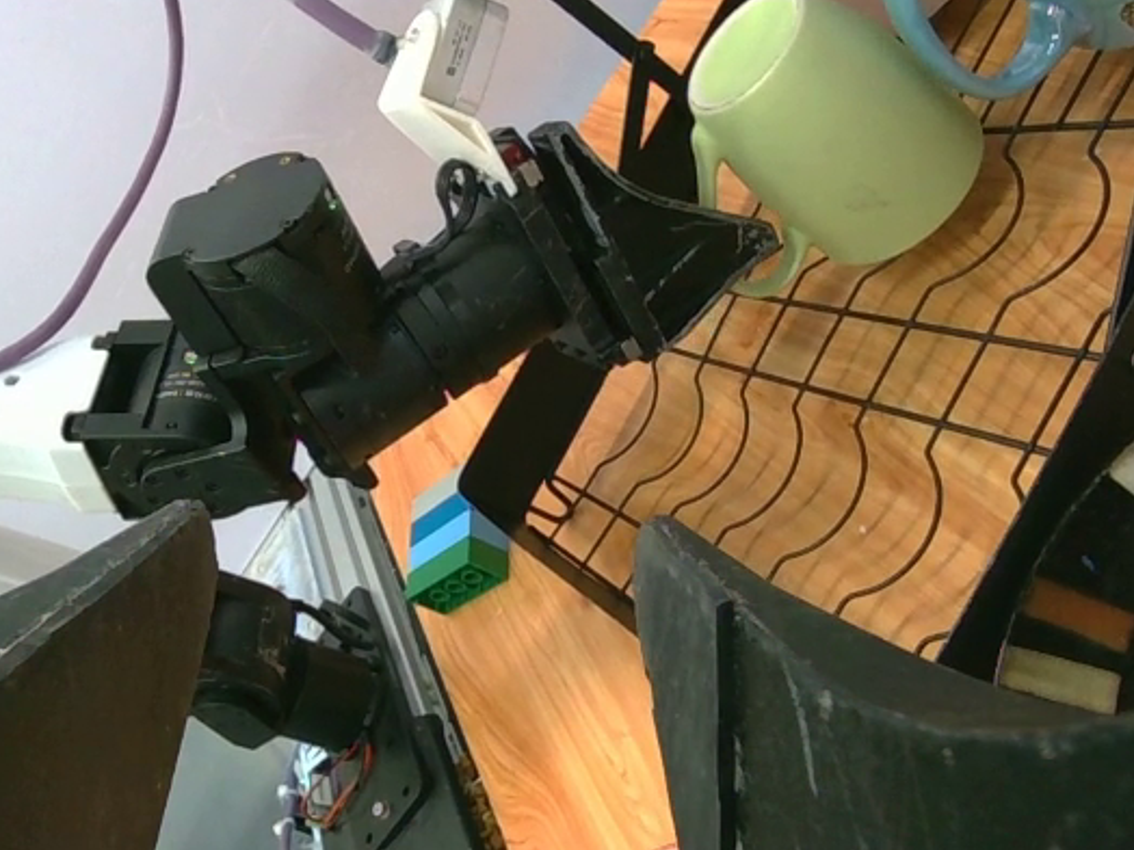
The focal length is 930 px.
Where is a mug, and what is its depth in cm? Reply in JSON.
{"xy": [847, 137], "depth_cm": 36.5}
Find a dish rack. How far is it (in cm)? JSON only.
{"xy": [840, 429], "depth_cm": 41.2}
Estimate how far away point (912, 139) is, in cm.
36.6
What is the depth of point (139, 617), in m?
0.115
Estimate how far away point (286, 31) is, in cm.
70.5
